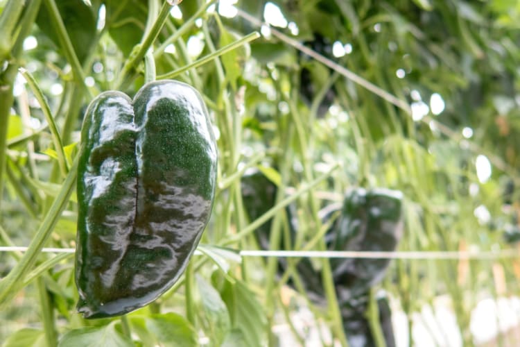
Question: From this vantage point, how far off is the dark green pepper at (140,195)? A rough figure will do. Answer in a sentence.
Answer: From where the picture was taken, the dark green pepper at (140,195) is about 15 inches away.

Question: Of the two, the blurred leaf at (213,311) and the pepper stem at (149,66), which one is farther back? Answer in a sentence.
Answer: Between the blurred leaf at (213,311) and the pepper stem at (149,66), the object deeper in the scene is the blurred leaf.

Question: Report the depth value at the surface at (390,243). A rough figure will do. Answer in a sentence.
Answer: From the lens, the surface at (390,243) is about 29 inches away.

